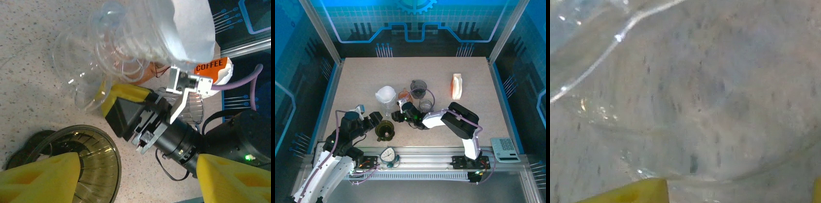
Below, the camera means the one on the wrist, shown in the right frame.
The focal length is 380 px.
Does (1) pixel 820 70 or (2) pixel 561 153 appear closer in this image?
(1) pixel 820 70

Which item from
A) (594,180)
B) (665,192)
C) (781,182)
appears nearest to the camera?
(665,192)

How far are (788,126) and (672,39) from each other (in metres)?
0.07

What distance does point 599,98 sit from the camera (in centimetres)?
18.2

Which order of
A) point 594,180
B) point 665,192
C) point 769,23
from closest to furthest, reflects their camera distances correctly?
point 665,192 < point 769,23 < point 594,180

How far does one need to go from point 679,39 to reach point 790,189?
8.1cm

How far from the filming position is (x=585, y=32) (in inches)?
8.02

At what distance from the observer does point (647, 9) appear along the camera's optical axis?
186 mm

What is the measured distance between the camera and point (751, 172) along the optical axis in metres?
0.13

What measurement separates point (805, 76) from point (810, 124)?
0.058 feet

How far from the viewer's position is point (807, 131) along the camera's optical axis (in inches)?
4.89

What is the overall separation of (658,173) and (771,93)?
53 millimetres

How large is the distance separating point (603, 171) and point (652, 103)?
34 millimetres

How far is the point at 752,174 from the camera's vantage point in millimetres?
130

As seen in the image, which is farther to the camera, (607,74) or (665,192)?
(607,74)

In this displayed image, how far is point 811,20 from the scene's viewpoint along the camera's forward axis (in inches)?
5.34

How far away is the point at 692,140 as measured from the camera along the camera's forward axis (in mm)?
148

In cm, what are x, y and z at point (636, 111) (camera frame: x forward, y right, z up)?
(16.8, -2.0, -0.4)

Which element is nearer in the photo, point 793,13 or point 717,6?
point 793,13

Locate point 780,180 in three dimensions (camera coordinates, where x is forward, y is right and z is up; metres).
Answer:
(0.124, 0.031, -0.026)

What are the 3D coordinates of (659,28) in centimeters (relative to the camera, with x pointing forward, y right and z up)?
(17.7, -1.2, 3.4)

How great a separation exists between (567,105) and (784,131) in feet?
0.36

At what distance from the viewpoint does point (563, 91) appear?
19.7 centimetres
